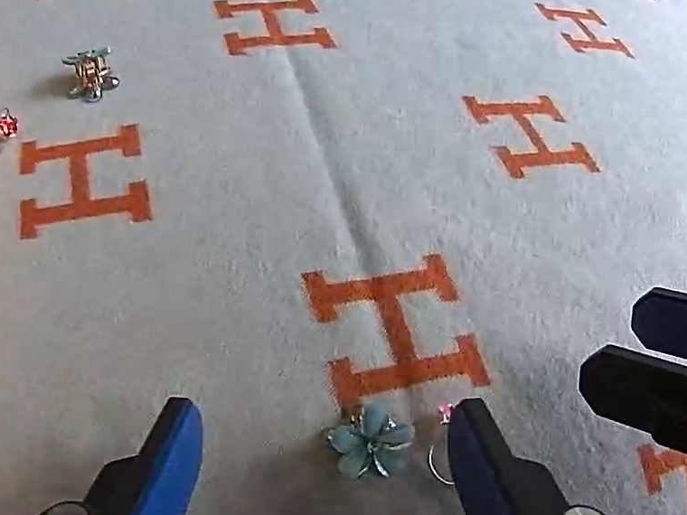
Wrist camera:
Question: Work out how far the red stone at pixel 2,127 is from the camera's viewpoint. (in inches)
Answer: About 7.0 inches.

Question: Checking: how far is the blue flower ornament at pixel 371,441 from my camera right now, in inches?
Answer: About 5.6 inches.

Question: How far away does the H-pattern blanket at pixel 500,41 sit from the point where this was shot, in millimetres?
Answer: About 241 millimetres.

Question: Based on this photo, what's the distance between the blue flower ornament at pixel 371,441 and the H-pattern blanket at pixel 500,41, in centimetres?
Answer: About 19.8 centimetres.

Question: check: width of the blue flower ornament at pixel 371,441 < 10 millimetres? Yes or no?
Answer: No.

